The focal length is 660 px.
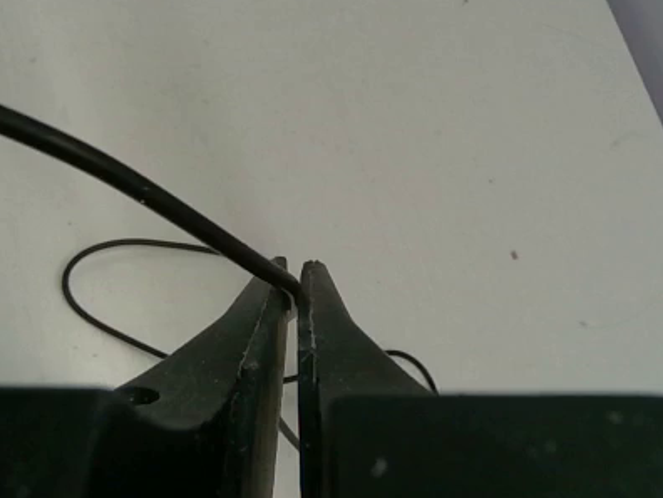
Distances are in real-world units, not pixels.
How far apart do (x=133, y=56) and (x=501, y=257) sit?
11.03 inches

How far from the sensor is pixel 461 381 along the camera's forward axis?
428 millimetres

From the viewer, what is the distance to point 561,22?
558 millimetres

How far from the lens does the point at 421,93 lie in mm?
473

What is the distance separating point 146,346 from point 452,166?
0.246 meters

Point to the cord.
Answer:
(39,140)

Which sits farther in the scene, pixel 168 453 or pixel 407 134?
pixel 407 134

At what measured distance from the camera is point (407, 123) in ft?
1.510

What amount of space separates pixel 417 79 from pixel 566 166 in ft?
0.467

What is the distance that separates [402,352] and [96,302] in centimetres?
18.5

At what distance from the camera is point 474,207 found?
0.467 metres

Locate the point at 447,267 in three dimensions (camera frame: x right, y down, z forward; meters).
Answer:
(0.078, 0.012, 0.445)

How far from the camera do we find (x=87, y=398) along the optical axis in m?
0.035

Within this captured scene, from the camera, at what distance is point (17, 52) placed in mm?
356

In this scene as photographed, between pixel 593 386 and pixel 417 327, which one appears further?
pixel 593 386

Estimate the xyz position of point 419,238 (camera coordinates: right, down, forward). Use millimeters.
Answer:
(59, -7, 441)

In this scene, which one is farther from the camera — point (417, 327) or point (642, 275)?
point (642, 275)

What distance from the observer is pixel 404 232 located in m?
0.437
